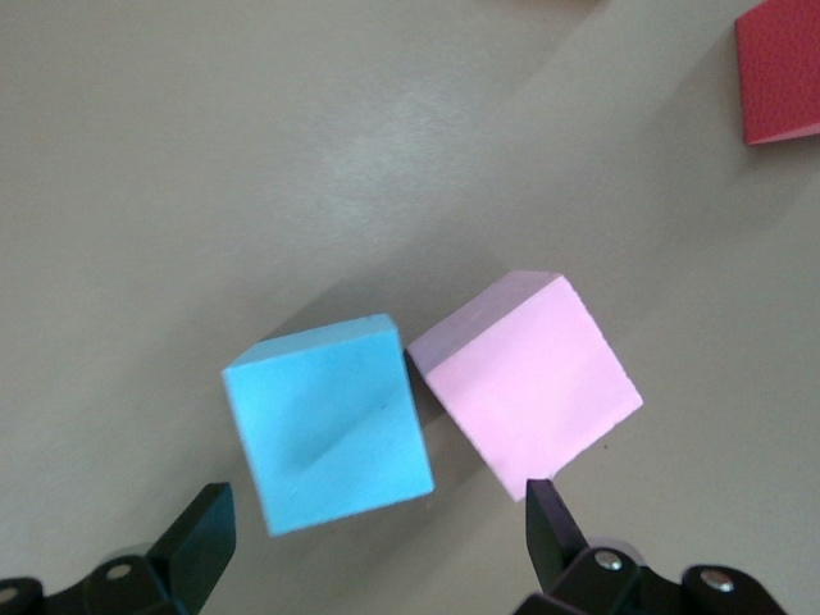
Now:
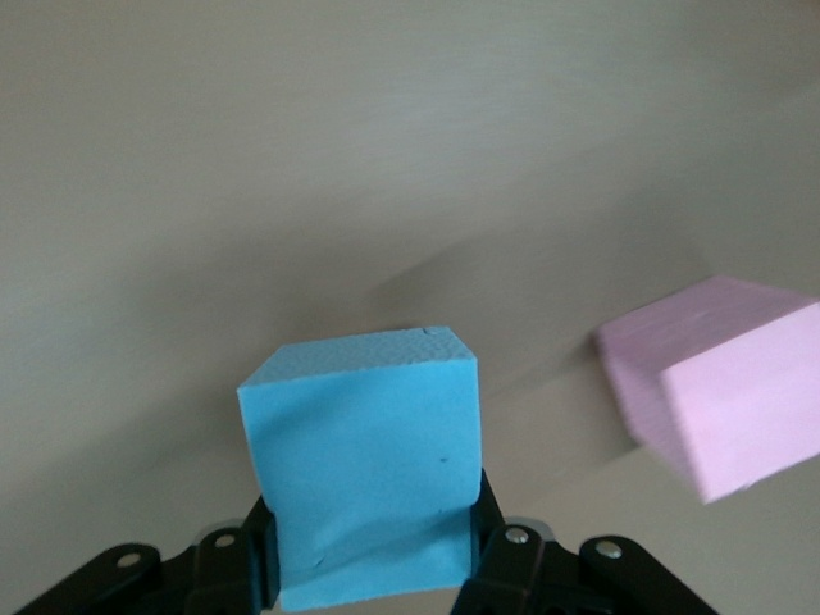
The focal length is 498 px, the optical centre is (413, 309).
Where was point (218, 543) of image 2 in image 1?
on the gripper
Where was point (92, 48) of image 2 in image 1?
out of view
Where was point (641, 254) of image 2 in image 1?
[425, 264]
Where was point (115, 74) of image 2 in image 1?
out of view
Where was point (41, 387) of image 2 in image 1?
out of view
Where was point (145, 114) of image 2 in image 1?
out of view
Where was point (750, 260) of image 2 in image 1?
[537, 242]
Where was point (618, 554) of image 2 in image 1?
on the gripper
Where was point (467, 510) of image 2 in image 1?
on the gripper
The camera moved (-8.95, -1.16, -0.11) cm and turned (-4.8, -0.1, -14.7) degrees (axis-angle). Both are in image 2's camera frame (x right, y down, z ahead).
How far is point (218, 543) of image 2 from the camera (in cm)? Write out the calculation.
Match in image 1: it moves with the camera, so can't triangulate
Depth ≈ 11.2 cm
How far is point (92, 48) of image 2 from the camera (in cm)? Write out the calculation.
Match in image 1: out of view, so can't triangulate
Depth ≈ 18.8 cm
